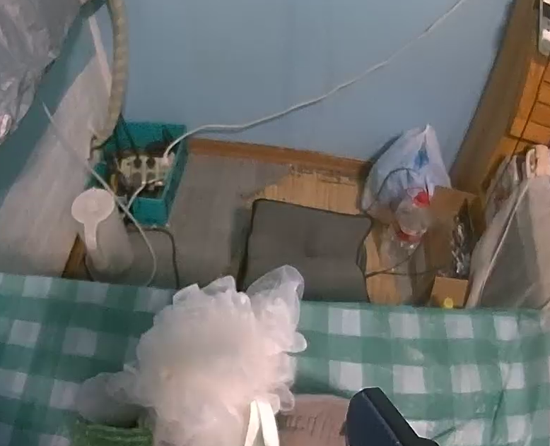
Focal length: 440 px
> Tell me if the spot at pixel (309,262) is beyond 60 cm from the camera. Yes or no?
yes
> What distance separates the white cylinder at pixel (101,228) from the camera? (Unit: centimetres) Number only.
106
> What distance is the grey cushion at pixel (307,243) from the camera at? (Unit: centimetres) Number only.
104
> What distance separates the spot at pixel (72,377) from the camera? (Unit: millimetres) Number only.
383
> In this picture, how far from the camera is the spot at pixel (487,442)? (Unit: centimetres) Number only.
38
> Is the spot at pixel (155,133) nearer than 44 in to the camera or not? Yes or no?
no
